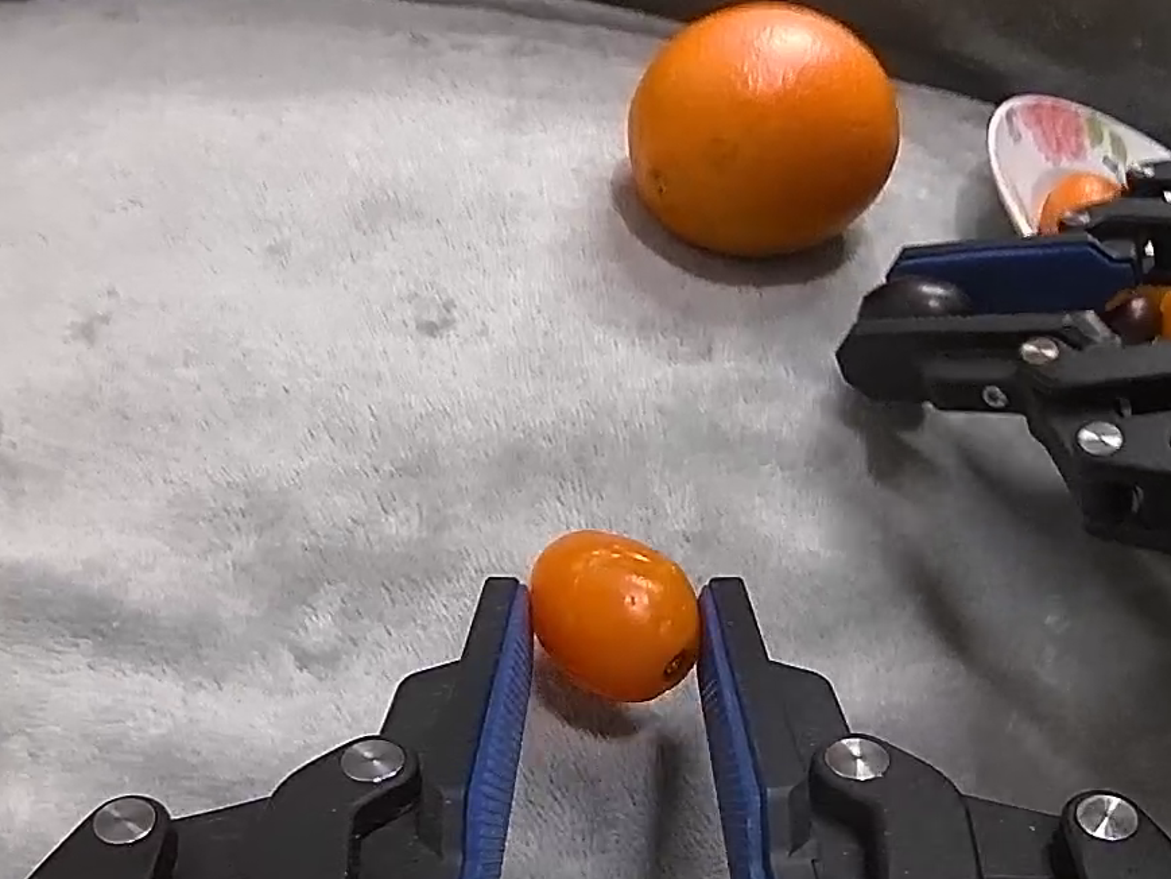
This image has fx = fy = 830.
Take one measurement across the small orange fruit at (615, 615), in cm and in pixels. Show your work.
Real span ≈ 2.6 cm
Edge pixels: (615, 533), (615, 707)
Apparent span = 707 - 533 = 174 px
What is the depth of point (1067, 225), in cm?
16.5
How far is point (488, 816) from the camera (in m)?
0.08
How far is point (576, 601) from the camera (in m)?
0.12
